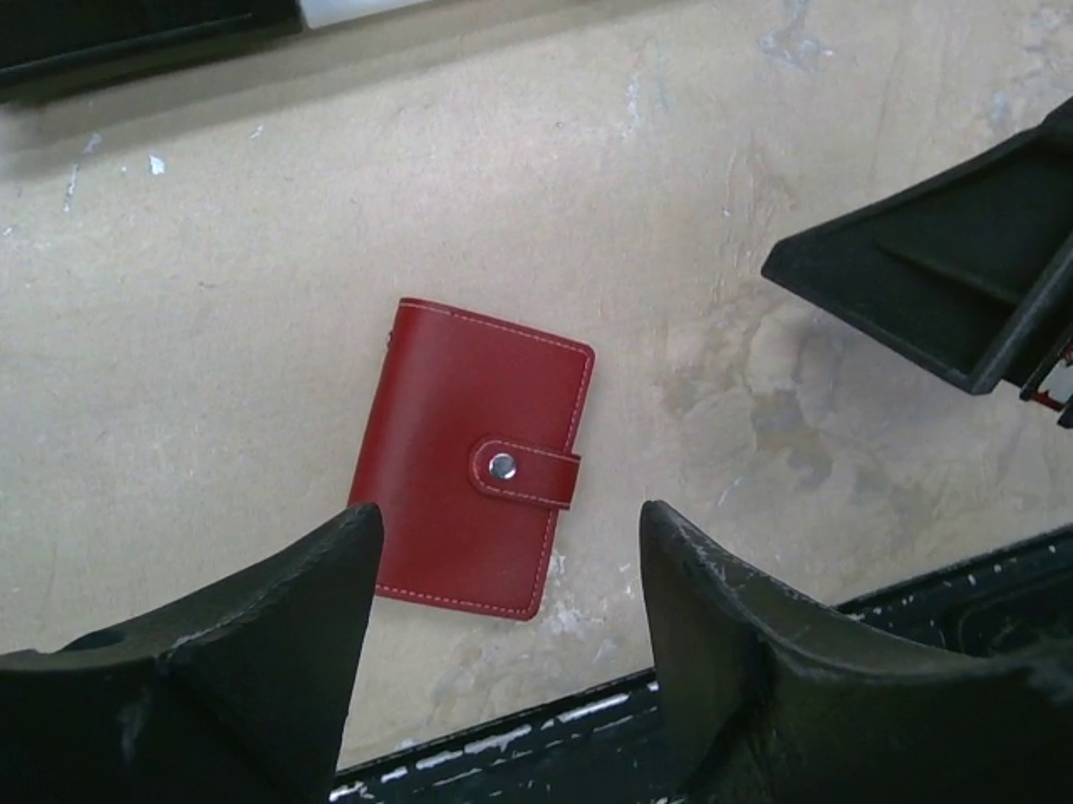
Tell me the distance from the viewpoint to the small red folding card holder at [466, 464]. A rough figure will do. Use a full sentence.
The z-distance from the camera to the small red folding card holder at [466, 464] is 23 cm.
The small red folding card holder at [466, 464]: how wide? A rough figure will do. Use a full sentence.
The small red folding card holder at [466, 464] has a width of 8 cm.
